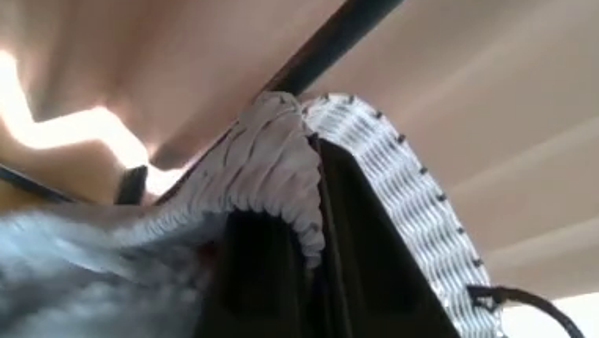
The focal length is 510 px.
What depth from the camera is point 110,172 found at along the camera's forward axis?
0.792 metres

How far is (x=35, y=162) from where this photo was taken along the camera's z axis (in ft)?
2.373

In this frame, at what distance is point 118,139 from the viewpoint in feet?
2.649

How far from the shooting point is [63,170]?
747 millimetres

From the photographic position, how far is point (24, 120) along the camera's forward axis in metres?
0.726

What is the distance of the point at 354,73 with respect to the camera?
26.18 inches

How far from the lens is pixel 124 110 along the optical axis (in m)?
0.817
